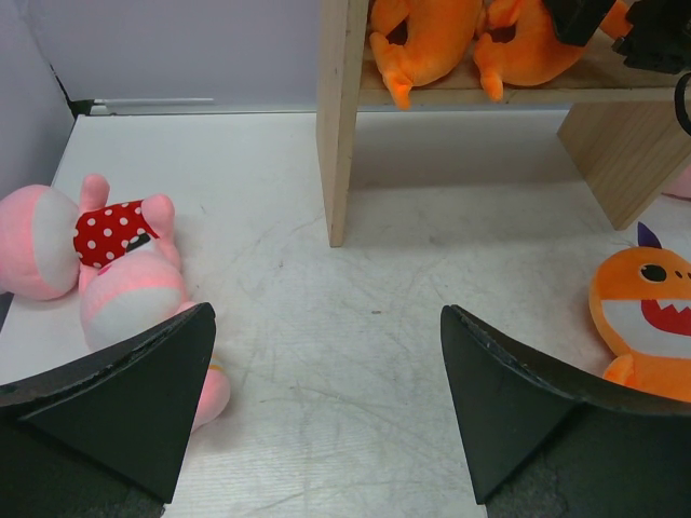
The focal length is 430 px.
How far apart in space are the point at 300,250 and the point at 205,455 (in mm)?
241

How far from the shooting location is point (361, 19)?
29.5 cm

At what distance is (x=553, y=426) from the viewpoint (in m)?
0.070

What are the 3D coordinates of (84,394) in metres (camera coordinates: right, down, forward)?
(-0.046, 0.023, 0.075)

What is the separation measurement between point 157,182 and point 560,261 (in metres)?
0.528

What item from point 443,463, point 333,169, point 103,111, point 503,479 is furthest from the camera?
point 103,111

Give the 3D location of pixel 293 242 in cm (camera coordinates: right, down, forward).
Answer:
(-6.1, -2.6, 51.7)

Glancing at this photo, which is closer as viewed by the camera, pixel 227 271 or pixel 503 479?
pixel 503 479

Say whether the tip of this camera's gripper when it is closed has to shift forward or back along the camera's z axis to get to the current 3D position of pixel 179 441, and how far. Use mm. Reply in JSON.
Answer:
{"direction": "back", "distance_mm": 32}

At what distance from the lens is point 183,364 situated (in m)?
0.119

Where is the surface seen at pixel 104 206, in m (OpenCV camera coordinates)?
(-0.258, -0.062, 0.455)

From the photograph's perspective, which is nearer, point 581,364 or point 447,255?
point 581,364

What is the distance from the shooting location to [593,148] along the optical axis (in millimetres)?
592

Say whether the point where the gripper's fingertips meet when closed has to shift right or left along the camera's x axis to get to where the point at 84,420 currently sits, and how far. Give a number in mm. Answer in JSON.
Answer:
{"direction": "left", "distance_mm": 41}

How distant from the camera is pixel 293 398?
1.350 ft

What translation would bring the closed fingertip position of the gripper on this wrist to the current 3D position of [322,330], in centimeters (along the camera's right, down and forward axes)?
(-1.7, 5.4, 30.4)

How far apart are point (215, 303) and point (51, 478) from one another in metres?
0.408

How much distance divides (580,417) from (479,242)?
49.5 centimetres

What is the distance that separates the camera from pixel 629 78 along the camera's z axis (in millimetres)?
378

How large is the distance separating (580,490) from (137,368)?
0.288 ft

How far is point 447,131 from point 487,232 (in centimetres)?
20.0

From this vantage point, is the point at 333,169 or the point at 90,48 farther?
the point at 90,48

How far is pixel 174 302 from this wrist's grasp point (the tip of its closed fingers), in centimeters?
26.1

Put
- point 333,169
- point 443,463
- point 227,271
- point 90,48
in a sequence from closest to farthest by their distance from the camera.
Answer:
1. point 443,463
2. point 333,169
3. point 227,271
4. point 90,48

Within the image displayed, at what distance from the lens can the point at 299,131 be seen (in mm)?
633

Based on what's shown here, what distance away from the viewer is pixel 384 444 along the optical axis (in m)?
0.393

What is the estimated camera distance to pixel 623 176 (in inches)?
21.39
